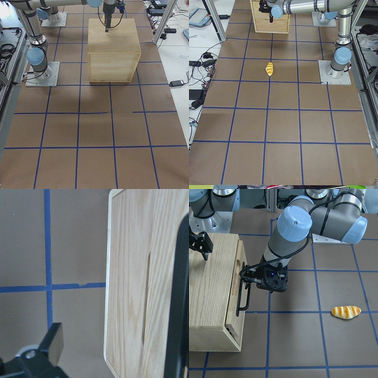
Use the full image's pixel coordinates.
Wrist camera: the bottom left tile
the point at x=13, y=267 camera range - 32 centimetres
the bar seen at x=181, y=299 camera depth - 12 centimetres
sensor-to-point at x=93, y=370 distance - 40 centimetres
the point at x=136, y=245 distance to camera - 25 centimetres
sensor-to-point at x=90, y=211 distance - 34 centimetres
distance camera to the point at x=97, y=353 - 39 centimetres
